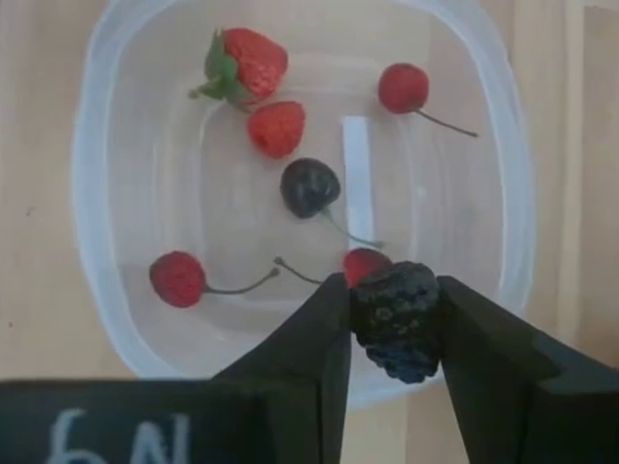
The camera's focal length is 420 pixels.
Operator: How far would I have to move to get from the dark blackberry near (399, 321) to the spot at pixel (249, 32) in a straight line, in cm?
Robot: Straight line: 14.3 centimeters.
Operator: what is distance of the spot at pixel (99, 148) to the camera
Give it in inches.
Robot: Roughly 7.4 inches from the viewpoint.
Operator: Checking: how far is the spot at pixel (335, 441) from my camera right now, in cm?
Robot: I'd say 8.4 centimeters.
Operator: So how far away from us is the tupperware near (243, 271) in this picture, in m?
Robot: Estimated at 0.193 meters.
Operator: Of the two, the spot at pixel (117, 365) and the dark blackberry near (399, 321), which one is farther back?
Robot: The spot at pixel (117, 365) sits farther back.
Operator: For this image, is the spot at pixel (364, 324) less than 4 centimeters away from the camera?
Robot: No.
